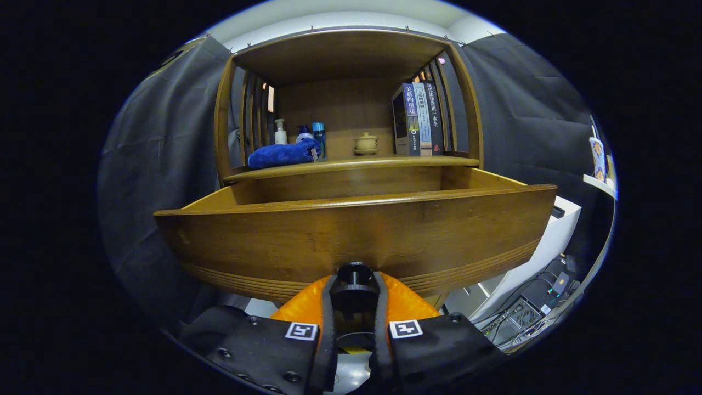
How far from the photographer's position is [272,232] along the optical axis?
14.0 centimetres

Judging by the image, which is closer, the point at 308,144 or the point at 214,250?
the point at 214,250

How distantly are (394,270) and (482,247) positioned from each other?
0.333 feet

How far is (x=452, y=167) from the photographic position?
0.402 metres

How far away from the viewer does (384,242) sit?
0.475 ft

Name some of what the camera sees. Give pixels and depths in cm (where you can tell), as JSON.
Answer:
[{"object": "blue cylindrical bottle", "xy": [318, 134], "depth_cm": 60.9}, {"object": "saucer", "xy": [366, 144], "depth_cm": 59.1}, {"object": "white cabinet", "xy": [548, 241]}, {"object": "wide brown wooden drawer", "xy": [482, 181], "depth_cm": 29.1}, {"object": "rolled blue cloth", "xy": [282, 154], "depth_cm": 42.9}, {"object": "round black knob", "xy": [355, 277]}]

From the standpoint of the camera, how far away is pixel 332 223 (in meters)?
0.137

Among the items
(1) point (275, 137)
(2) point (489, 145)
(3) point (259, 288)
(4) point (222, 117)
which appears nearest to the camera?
(3) point (259, 288)

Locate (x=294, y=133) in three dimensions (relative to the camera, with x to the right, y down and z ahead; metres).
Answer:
(-0.256, -0.340, 0.663)

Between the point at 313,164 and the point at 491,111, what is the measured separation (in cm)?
127.8

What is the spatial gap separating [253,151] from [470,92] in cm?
62.3

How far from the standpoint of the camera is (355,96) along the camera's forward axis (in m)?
0.614

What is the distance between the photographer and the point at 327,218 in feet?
0.444

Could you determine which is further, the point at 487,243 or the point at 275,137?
the point at 275,137

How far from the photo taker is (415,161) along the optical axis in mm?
329

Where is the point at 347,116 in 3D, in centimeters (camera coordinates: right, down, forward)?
(-3.6, -41.3, 64.5)

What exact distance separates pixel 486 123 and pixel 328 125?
3.340ft

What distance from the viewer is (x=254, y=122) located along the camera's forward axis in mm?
453
